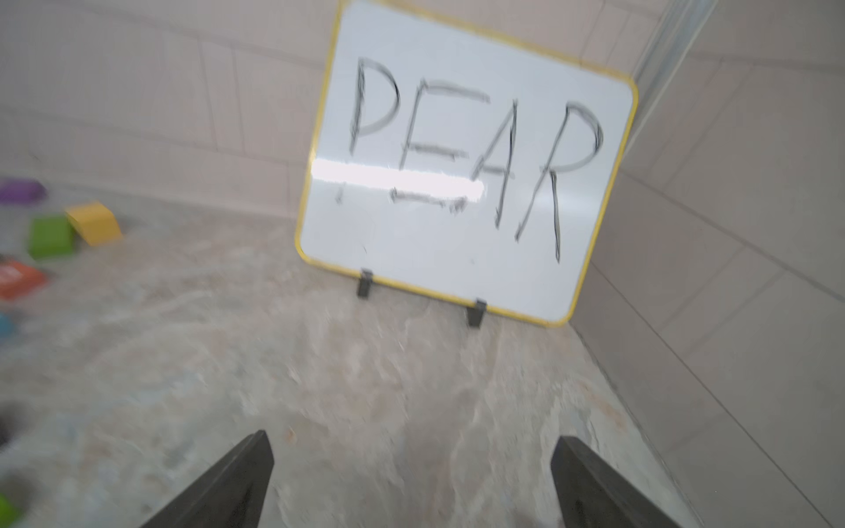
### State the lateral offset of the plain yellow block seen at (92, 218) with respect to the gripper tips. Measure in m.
Left 0.352 m

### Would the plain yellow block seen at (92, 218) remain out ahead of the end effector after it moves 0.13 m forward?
Yes

